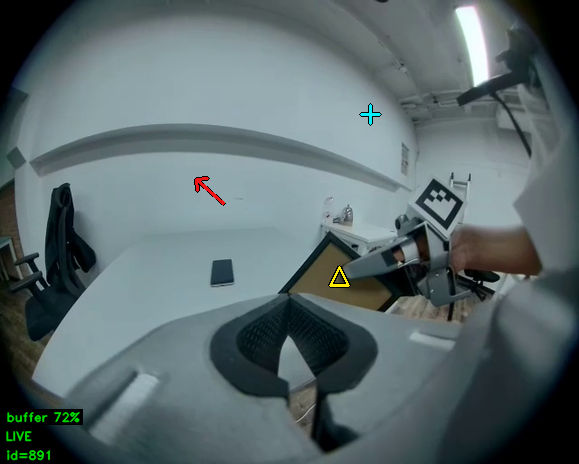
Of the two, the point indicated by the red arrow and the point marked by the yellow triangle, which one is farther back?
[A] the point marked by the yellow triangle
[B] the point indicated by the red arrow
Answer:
B
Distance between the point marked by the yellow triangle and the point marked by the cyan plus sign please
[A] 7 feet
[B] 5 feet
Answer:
A
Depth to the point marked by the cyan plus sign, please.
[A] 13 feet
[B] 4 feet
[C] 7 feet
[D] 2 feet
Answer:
B
